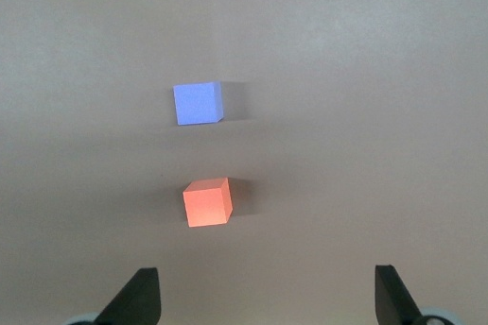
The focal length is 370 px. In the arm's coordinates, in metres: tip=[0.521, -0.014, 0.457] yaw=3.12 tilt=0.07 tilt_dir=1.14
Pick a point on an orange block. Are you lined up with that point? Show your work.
Orange block: at (208, 204)
Going straight down, the gripper lands at: (290, 126)
Gap right in the picture ≈ -0.130 m
Gap up in the picture ≈ -0.116 m
Picture right, in the arm's axes = (cos(yaw), sin(yaw)) = (cos(3.12), sin(3.12)) = (-1.000, 0.022)
Picture up, in the arm's axes = (-sin(yaw), cos(yaw)) = (-0.022, -1.000)
Move = gap right × picture right + gap up × picture up = -0.130 × (-1.000, 0.022) + (-0.116) × (-0.022, -1.000) = (0.133, 0.113) m
Target = tip + move = (0.521, -0.014) + (0.133, 0.113) = (0.654, 0.099) m
Distance to move = √(0.133² + 0.113²) = 0.175 m
Lined up (within 0.02 m)? 0.175 ≥ 0.02, so no
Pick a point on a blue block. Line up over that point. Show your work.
Blue block: at (198, 100)
Going straight down, the gripper lands at: (290, 126)
Gap right in the picture ≈ -0.135 m
Gap up in the picture ≈ 0.049 m
Picture right, in the arm's axes = (cos(yaw), sin(yaw)) = (cos(3.12), sin(3.12)) = (-1.000, 0.022)
Picture up, in the arm's axes = (-sin(yaw), cos(yaw)) = (-0.022, -1.000)
Move = gap right × picture right + gap up × picture up = -0.135 × (-1.000, 0.022) + 0.049 × (-0.022, -1.000) = (0.134, -0.052) m
Target = tip + move = (0.521, -0.014) + (0.134, -0.052) = (0.655, -0.066) m
Distance to move = √(0.134² + (-0.052)²) = 0.144 m
Lined up before moving (within 0.02 m)? 0.144 ≥ 0.02, so no
